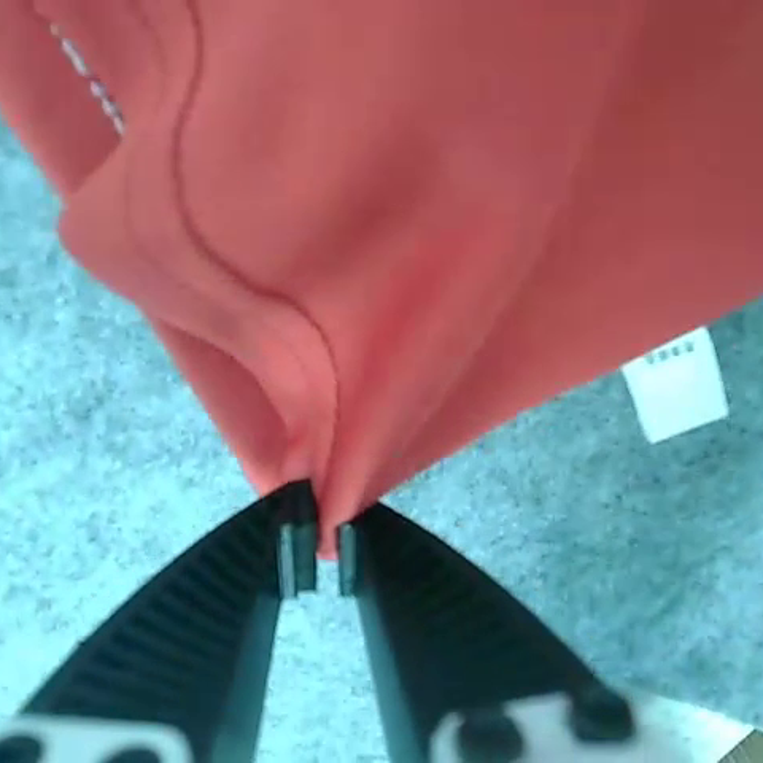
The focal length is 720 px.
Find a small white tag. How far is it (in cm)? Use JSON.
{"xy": [676, 388], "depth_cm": 15.2}
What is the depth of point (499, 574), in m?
0.18
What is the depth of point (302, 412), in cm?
12.5
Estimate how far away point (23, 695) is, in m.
0.18
